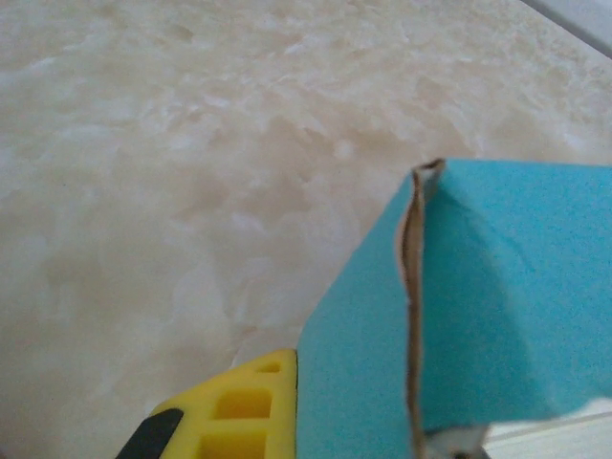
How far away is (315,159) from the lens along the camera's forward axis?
213mm

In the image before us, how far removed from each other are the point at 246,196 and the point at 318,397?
13.4 cm

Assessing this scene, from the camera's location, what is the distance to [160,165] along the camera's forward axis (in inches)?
7.30

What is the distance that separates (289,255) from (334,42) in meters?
0.185

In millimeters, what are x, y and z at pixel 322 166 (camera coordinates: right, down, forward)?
(13, -37, 212)

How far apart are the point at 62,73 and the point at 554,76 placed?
389 millimetres

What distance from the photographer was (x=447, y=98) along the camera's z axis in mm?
277

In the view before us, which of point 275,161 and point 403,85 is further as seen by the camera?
point 403,85

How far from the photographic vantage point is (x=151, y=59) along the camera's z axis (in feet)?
0.728

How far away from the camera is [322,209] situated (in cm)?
19.6

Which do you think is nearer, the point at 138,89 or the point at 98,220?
the point at 98,220

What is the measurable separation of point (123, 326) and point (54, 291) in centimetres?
3.0

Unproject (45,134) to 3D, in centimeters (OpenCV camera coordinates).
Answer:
(-12.2, -4.7, 17.9)

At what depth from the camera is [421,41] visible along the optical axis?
12.24 inches

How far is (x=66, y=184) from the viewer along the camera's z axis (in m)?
0.168

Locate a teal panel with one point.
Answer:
(497,306)

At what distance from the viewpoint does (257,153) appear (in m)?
0.205

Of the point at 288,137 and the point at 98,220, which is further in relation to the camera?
the point at 288,137
